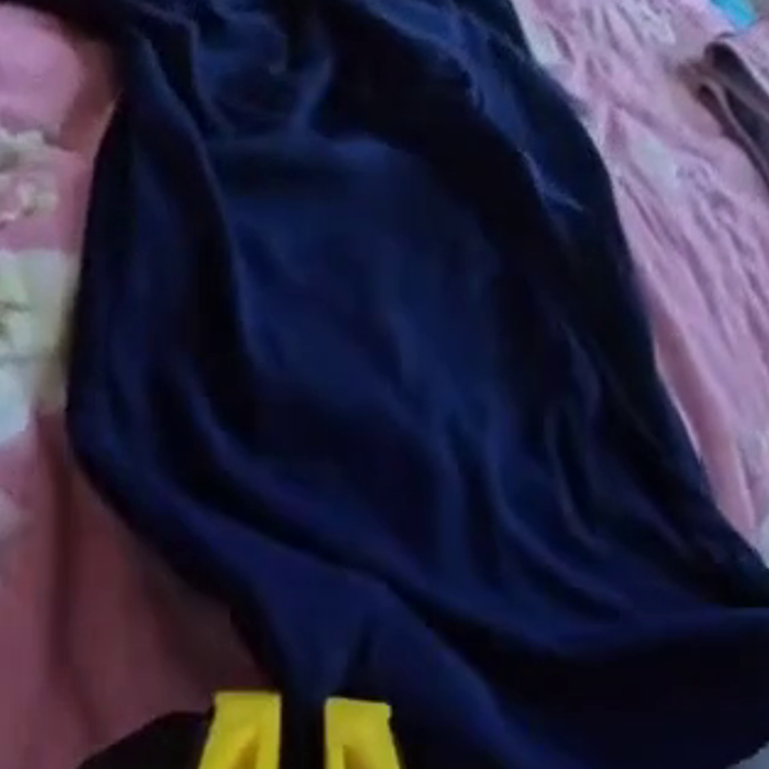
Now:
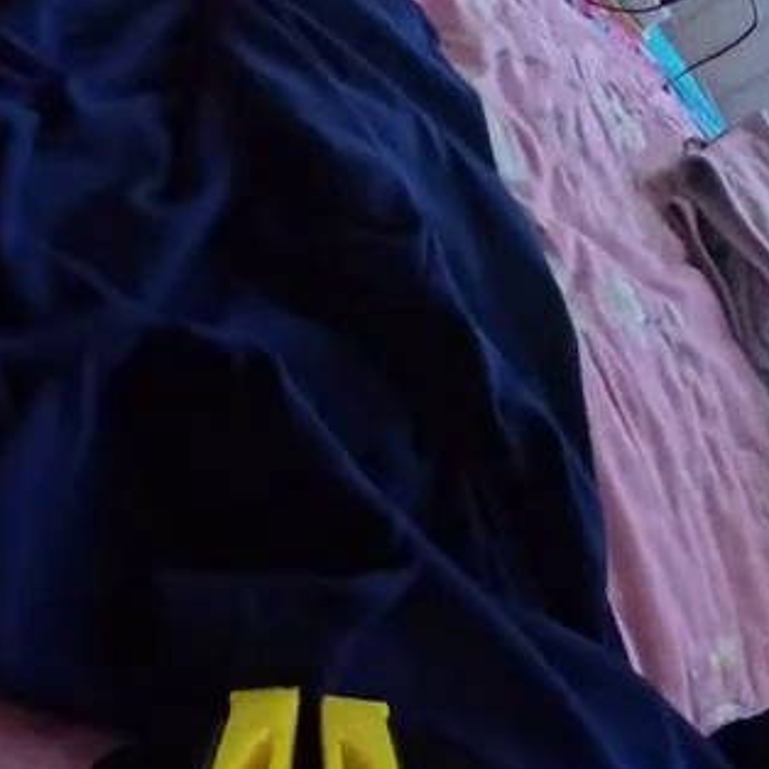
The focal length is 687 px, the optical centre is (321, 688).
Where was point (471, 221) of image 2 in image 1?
[512, 86]
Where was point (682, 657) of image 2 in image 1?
[731, 433]
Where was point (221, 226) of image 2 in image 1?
[332, 90]
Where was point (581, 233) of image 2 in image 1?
[613, 105]
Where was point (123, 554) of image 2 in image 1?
[292, 276]
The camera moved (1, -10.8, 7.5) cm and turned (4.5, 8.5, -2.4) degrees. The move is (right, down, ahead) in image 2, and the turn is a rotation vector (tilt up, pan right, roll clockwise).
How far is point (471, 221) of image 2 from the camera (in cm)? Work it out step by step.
Match in image 1: (512, 86)
Lens distortion: too large to triangulate
Depth ≈ 25.9 cm
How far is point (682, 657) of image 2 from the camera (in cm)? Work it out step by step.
Match in image 1: (731, 433)
Lens distortion: too large to triangulate
Depth ≈ 34.2 cm
